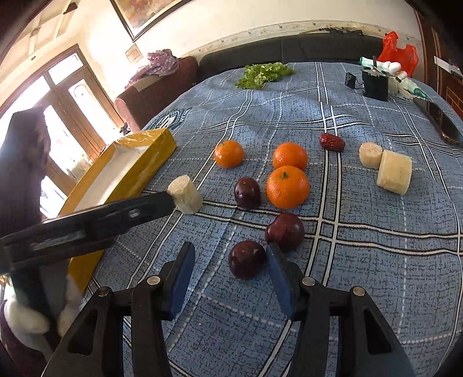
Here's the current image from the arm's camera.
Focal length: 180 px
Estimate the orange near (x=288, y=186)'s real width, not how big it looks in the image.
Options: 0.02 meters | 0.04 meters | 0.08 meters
0.04 meters

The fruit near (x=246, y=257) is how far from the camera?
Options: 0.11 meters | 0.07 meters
0.11 meters

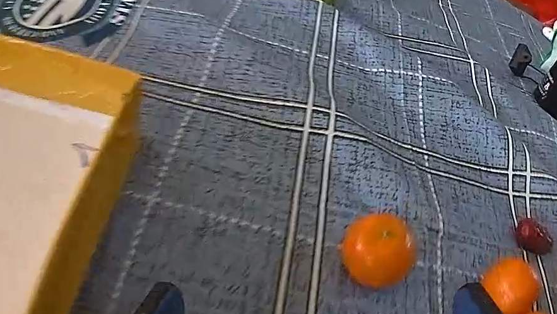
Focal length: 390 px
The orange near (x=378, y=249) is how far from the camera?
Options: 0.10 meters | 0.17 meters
0.17 meters

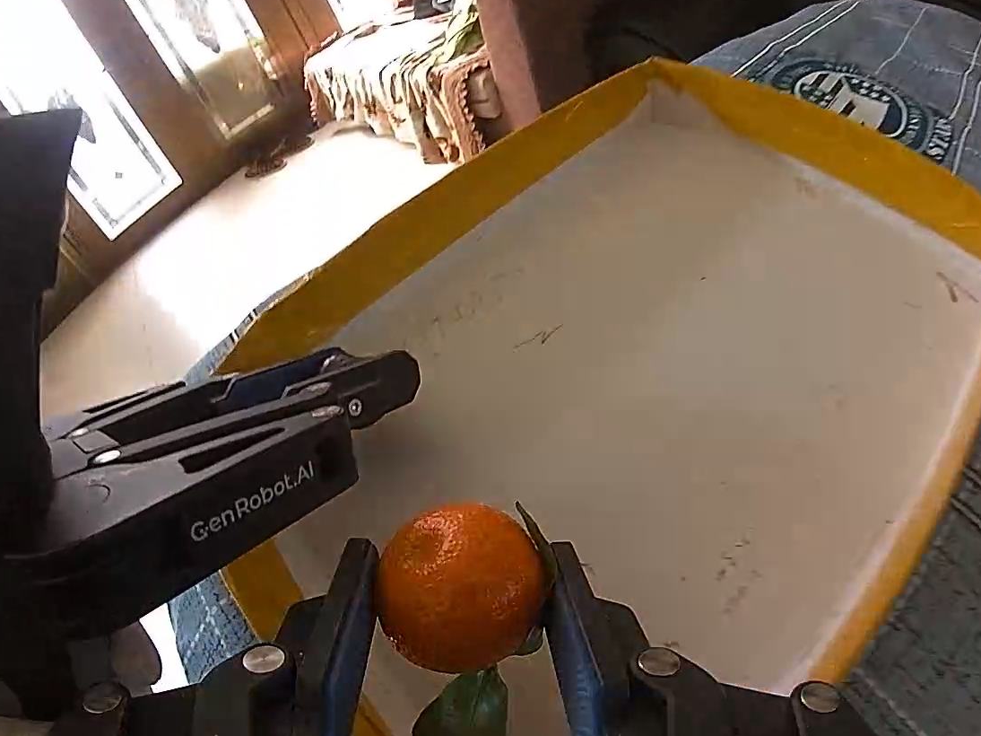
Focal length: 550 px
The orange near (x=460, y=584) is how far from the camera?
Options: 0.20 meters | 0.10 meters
0.10 meters

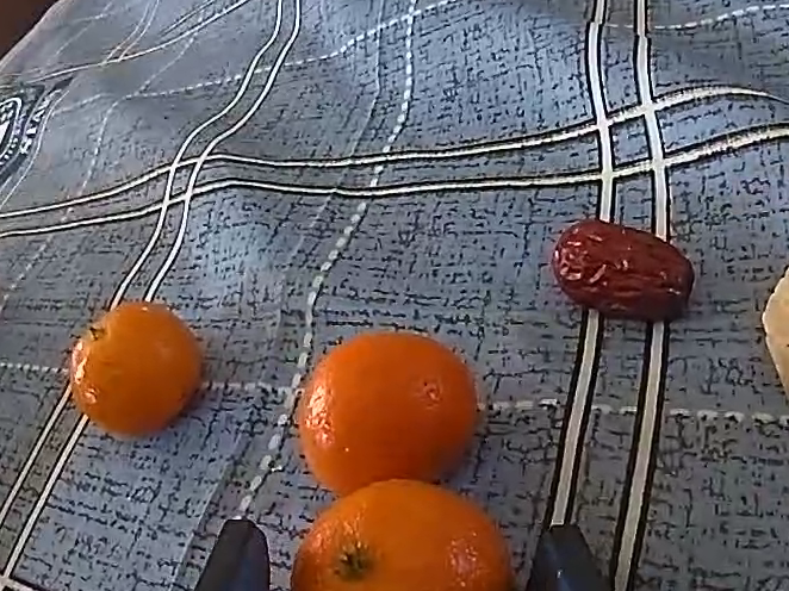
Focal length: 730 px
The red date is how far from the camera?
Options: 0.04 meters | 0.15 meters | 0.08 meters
0.15 meters

